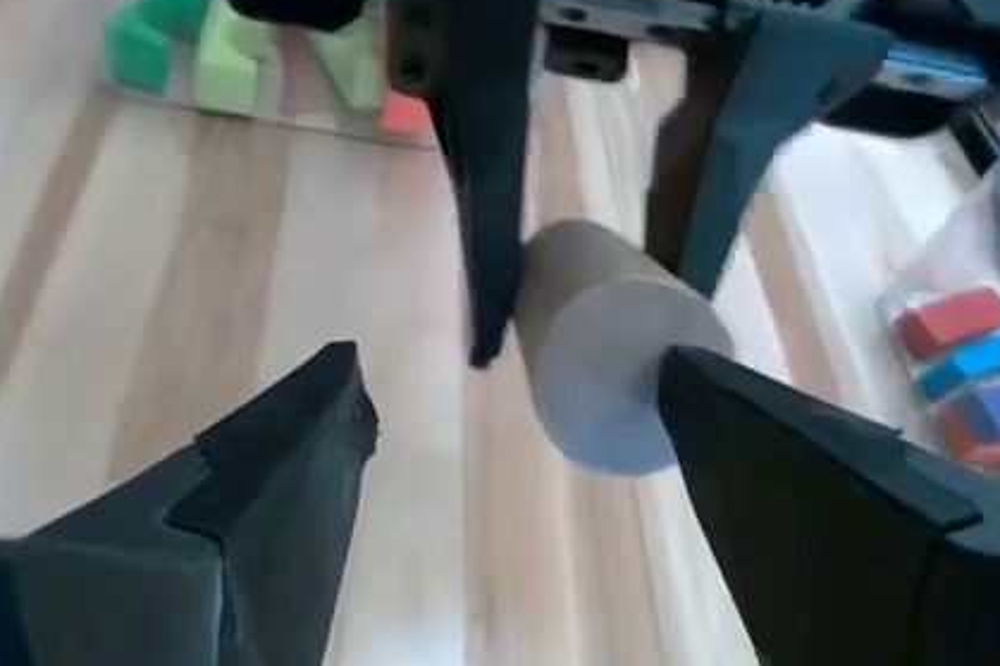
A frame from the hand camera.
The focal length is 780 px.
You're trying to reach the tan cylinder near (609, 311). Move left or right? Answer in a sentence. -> Aligning the TCP with the tan cylinder near (609, 311) requires a shift to the right.
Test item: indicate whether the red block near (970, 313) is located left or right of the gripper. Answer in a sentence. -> The lateral correction needed for the red block near (970, 313) is to the right.
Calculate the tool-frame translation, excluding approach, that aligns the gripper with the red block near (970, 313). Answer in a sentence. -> The sideways and vertical offset from the gripper's axis to the red block near (970, 313) is 27.6 cm right and 13.6 cm down.
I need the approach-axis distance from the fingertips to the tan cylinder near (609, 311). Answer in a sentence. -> Projected onto the approach axis, the distance from the fingertips to the tan cylinder near (609, 311) comes to 1.4 cm.
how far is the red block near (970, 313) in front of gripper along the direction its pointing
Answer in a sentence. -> The along-axis distance from the fingertips to the red block near (970, 313) works out to 29.9 cm.
